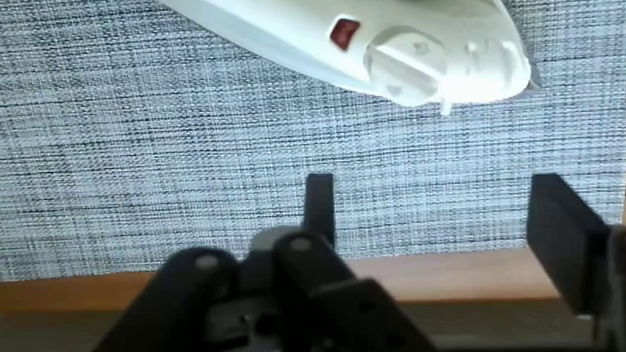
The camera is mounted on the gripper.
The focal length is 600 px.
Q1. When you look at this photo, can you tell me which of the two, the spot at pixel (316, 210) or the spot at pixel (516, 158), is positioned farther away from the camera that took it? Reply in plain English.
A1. The spot at pixel (516, 158) sits farther back.

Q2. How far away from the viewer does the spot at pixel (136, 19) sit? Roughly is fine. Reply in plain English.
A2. Depth: 0.33 meters.

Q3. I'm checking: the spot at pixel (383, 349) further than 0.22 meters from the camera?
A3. no

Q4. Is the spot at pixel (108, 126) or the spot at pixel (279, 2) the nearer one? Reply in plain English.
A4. The spot at pixel (279, 2) is closer to the camera.

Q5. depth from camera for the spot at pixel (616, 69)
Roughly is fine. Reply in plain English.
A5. Roughly 0.33 meters from the viewpoint.

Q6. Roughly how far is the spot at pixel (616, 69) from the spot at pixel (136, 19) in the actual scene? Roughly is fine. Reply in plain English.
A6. I'd say 0.27 meters.

